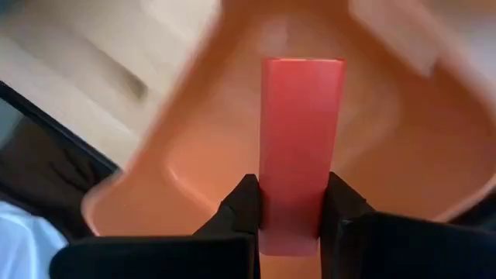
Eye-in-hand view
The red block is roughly 0.023 meters across.
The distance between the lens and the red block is 0.073 meters.
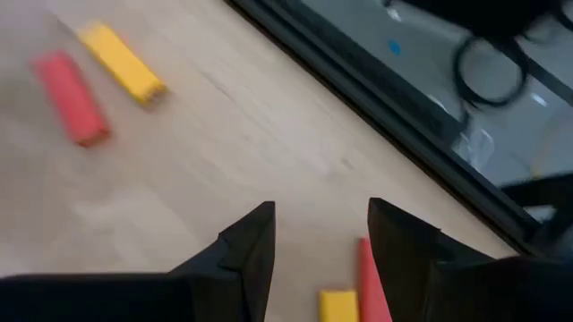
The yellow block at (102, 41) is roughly 0.021 meters across.
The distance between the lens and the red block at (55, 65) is 0.215 meters.
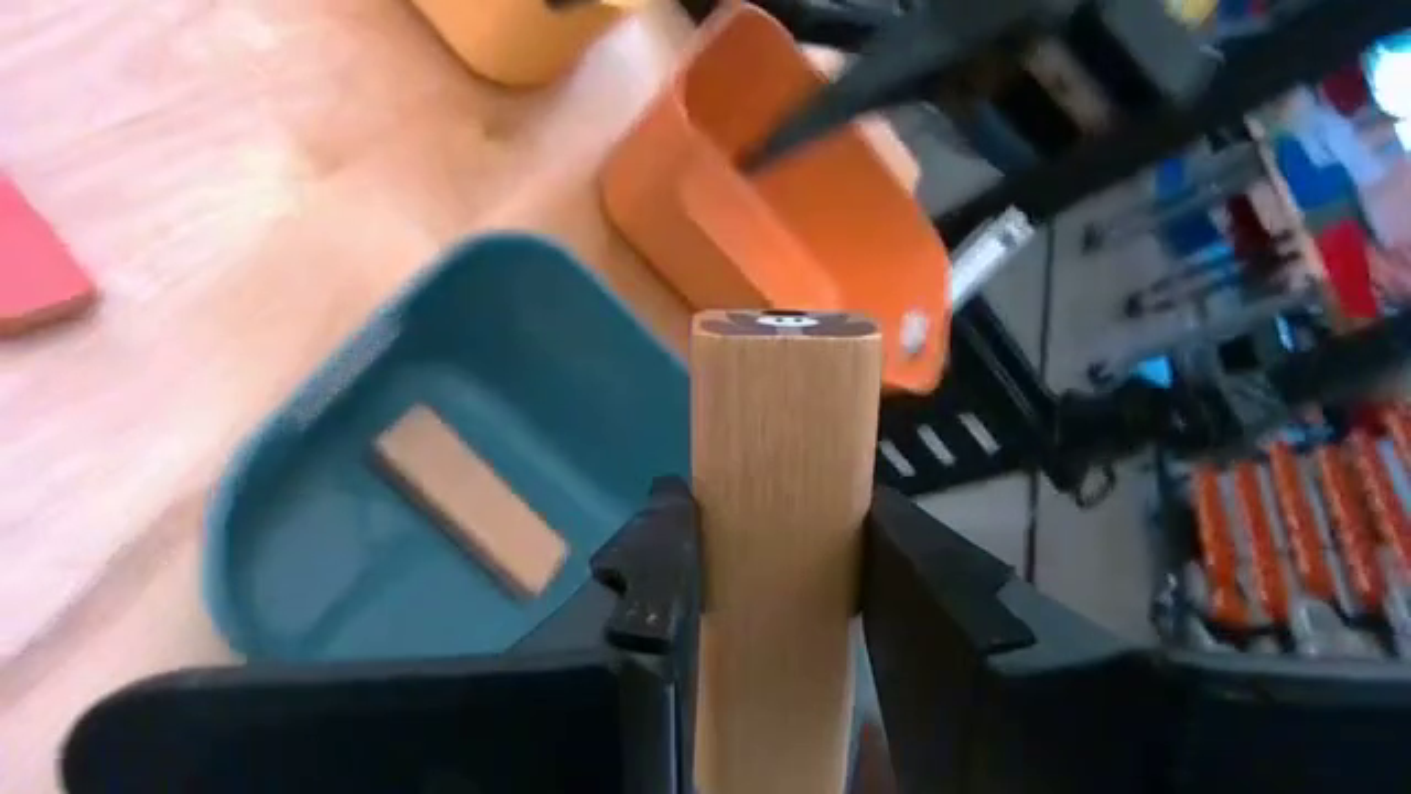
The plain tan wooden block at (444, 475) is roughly 0.025 meters across.
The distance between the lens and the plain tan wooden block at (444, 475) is 0.247 meters.
